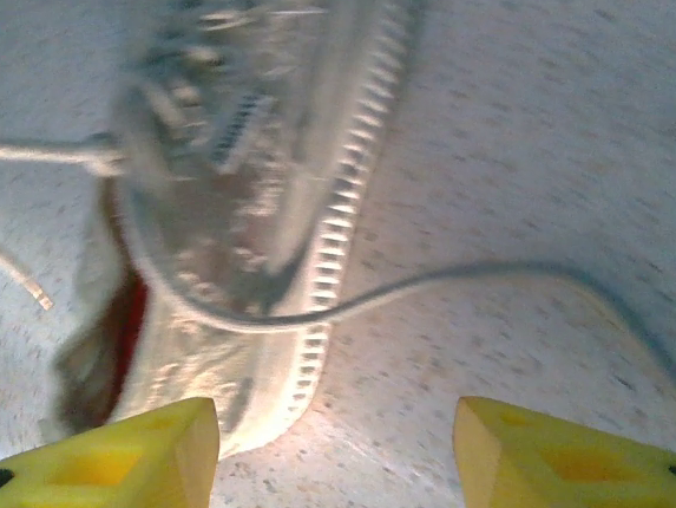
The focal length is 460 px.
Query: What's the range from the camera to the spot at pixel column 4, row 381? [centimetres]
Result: 26.2
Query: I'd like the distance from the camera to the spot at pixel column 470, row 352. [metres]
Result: 0.152
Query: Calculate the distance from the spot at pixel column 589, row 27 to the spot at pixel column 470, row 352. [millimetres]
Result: 106
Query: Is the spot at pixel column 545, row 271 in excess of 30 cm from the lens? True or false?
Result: False.
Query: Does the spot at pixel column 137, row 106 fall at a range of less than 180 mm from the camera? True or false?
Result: True.
